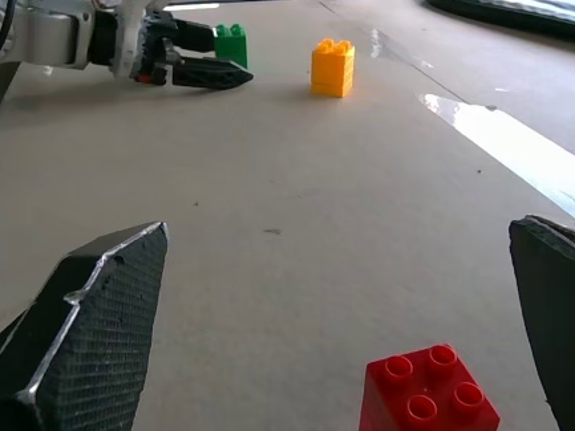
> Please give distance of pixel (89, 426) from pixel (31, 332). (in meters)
0.015 m.
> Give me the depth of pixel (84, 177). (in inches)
13.9 in.
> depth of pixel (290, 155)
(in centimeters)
37.6 cm.
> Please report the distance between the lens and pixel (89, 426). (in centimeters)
7.0 cm.
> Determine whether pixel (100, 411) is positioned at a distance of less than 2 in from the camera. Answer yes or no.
No.
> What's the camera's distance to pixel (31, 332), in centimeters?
6.6 cm.
